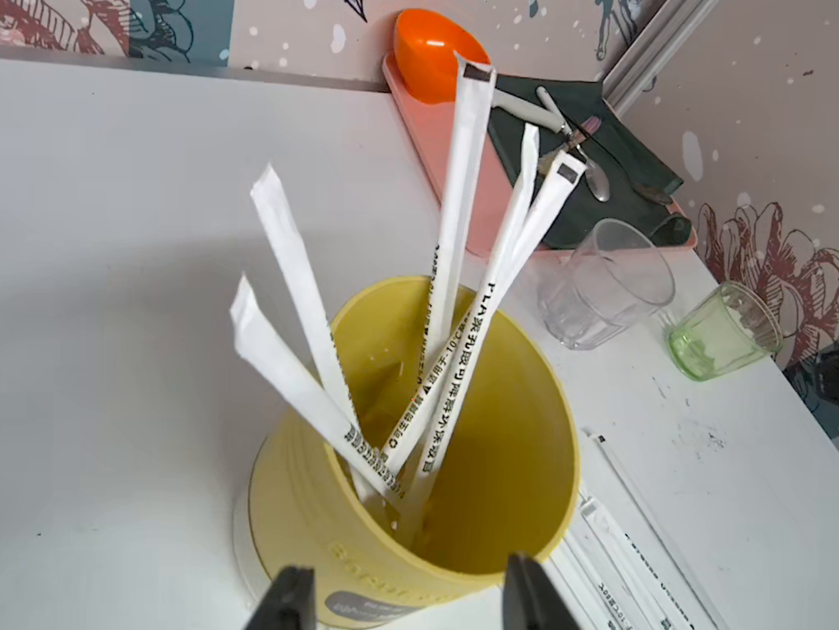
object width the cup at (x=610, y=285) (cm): 7.2
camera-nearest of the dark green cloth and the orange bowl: orange bowl
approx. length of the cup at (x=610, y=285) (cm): 11.4
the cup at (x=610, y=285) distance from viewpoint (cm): 43.6
